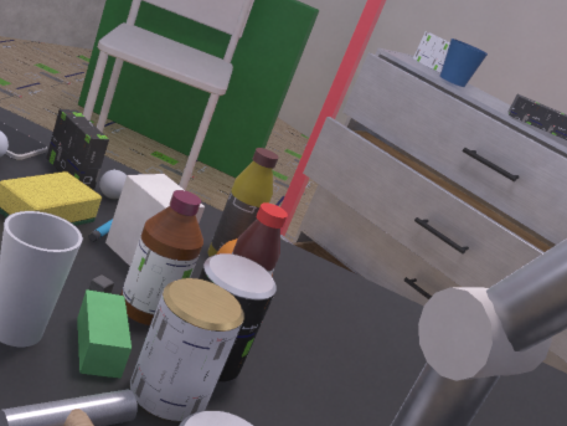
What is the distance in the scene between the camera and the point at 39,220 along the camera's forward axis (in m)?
0.646

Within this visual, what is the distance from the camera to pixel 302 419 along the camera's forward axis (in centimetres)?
70.6

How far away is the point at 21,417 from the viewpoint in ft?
1.755

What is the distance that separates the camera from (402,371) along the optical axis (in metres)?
0.860

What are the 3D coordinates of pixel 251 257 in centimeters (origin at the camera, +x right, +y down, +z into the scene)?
(-3.4, 4.7, 74.5)

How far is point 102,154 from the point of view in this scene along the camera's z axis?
958 mm

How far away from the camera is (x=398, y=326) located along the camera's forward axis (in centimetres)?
96.3

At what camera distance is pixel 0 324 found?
63.2cm

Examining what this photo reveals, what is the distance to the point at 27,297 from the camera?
61.4 centimetres

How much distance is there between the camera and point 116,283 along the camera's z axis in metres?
0.794
